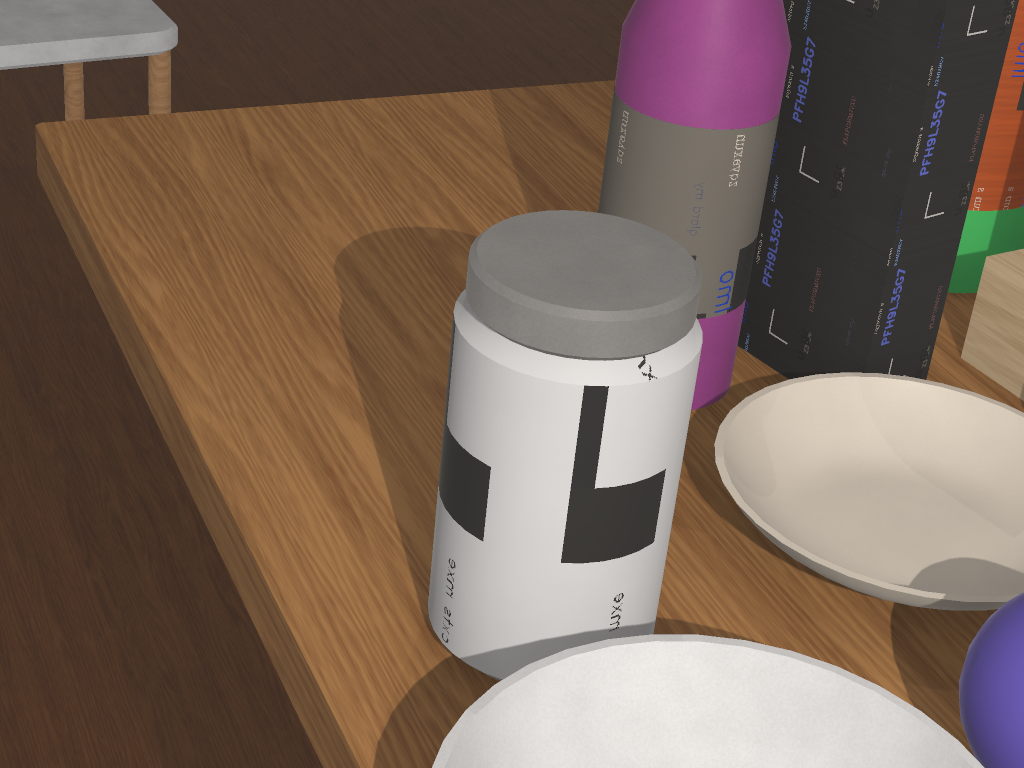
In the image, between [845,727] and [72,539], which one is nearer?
[845,727]

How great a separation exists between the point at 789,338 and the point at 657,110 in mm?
125

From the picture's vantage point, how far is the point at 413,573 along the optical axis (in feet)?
1.902

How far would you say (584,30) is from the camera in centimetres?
377.7

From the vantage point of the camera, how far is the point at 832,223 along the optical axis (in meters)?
0.670

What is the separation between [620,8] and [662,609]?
136.47 inches

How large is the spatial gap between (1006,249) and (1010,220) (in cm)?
1.5

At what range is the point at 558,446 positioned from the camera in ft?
1.594

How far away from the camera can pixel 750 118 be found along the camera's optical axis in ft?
2.054

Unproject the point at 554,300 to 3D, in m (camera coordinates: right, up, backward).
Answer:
(0.011, 0.022, -0.473)

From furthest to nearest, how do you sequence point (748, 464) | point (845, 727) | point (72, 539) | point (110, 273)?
1. point (72, 539)
2. point (110, 273)
3. point (748, 464)
4. point (845, 727)

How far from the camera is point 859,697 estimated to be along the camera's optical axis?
488 mm

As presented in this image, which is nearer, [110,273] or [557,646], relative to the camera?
[557,646]

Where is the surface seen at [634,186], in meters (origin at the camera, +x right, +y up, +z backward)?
(0.044, 0.070, -0.643)

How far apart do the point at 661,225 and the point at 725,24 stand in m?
0.076

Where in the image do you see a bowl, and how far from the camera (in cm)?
[885,485], 64.4 cm

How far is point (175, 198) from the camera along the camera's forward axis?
2.625ft

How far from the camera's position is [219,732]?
184.2 centimetres
